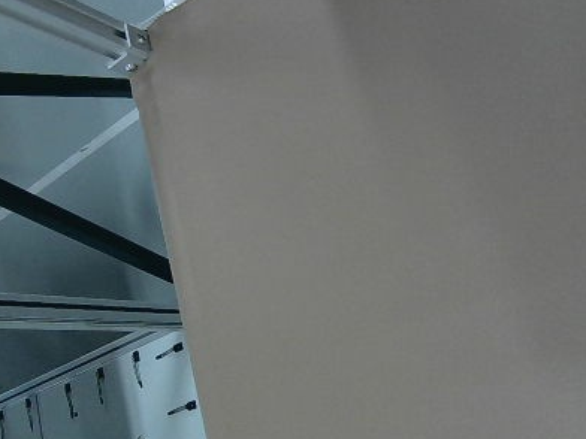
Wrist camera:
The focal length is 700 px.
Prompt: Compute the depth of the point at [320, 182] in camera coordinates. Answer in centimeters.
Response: 42.7 cm

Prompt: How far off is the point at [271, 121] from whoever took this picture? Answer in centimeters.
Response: 45.9 cm

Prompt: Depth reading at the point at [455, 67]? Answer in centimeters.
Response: 38.5 cm

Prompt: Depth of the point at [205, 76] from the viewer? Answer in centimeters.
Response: 50.5 cm

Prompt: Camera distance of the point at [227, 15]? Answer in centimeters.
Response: 50.2 cm

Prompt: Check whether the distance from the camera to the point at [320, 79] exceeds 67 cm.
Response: no

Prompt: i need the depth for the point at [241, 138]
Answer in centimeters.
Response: 47.3 cm

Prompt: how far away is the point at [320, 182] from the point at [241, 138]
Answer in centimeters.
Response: 7.7 cm

